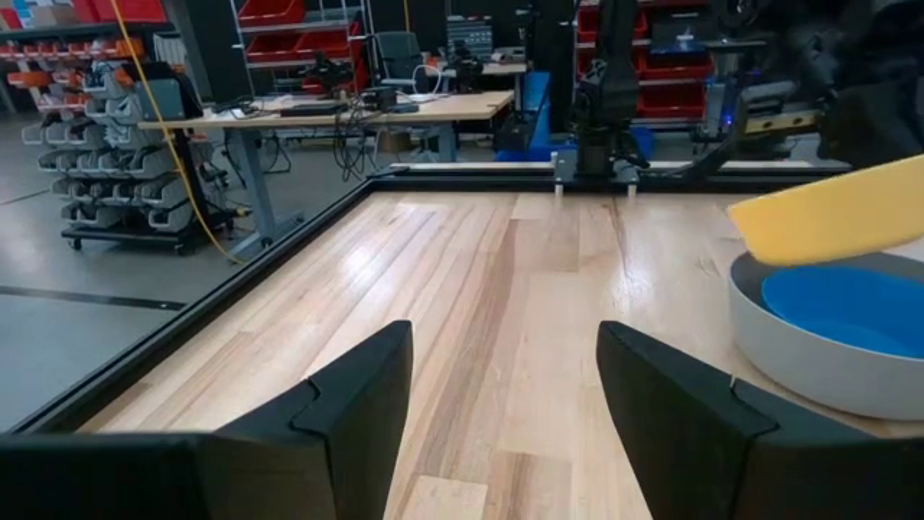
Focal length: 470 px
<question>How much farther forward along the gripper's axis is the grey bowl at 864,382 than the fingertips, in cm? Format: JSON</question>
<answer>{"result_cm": 13.6}</answer>
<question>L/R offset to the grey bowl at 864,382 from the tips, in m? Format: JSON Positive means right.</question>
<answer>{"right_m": 0.223}</answer>
